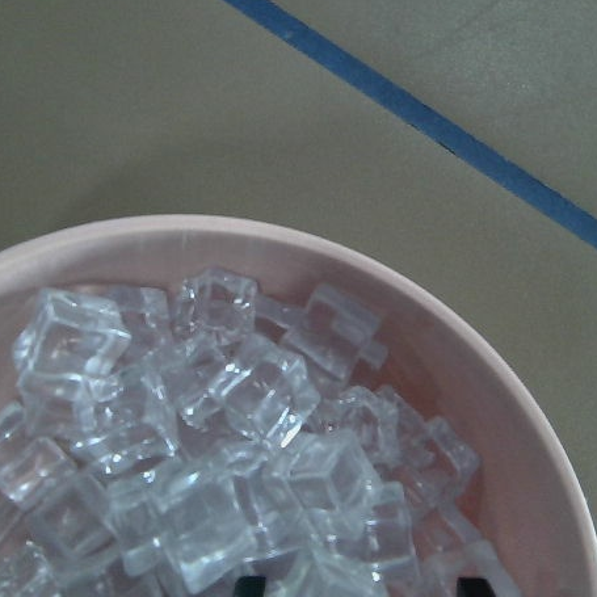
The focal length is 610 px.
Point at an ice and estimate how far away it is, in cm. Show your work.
Pixel: (265, 394)
Endpoints: (236, 429), (295, 355)
Span in the image = √((295 − 236)² + (429 − 355)²) = 95 px
True span ≈ 2.7 cm
Distance from the camera = focal length × true span ÷ span in the image = 610 × 2.7 ÷ 95 = 17.3 cm
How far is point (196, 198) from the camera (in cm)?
23.9
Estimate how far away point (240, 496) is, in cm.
16.4
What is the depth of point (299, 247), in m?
0.143
